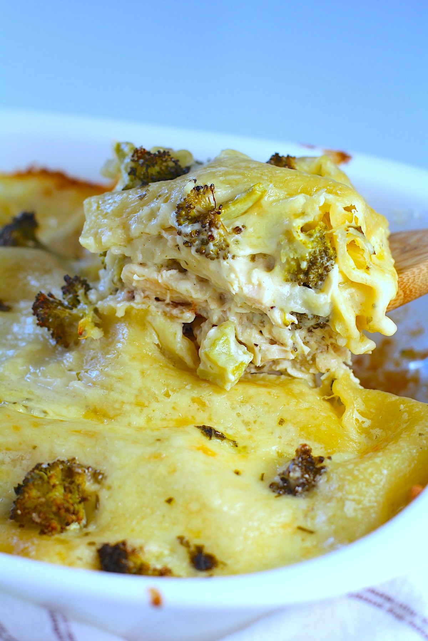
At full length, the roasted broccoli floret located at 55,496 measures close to 1.1 inches.
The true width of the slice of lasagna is 3.8 inches.
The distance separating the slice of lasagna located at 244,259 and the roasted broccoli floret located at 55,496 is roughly 3.4 inches.
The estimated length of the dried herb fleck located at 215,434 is 0.5 inches.
